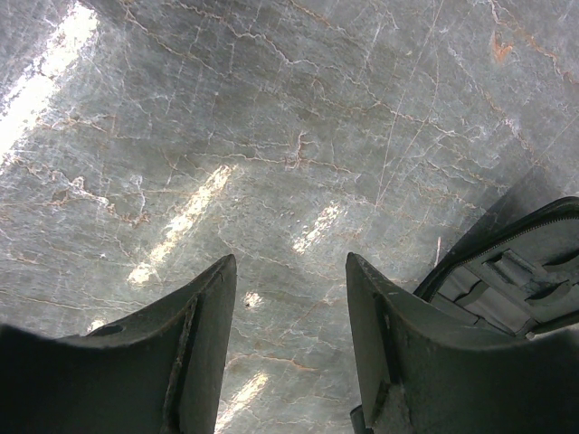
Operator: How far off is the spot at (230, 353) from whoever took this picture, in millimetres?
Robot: 254
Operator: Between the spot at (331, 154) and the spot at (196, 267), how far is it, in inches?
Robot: 4.1
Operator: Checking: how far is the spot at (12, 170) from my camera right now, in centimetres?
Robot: 15.1
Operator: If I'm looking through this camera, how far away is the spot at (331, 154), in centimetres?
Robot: 20.6
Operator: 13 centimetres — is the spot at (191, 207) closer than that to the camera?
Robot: no
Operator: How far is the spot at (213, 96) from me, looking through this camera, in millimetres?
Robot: 167
